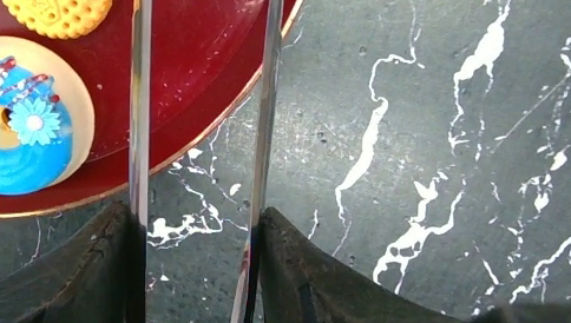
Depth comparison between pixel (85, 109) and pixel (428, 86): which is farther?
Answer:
pixel (428, 86)
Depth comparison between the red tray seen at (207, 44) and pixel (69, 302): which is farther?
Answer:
the red tray seen at (207, 44)
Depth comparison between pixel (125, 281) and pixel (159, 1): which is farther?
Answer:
pixel (159, 1)
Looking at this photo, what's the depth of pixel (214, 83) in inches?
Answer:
8.7 inches
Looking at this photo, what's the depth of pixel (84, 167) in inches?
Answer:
9.0 inches
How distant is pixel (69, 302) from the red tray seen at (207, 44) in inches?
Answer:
6.4 inches
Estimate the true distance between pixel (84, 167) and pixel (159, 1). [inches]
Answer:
3.3 inches
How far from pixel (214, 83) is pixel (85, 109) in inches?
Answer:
2.2 inches
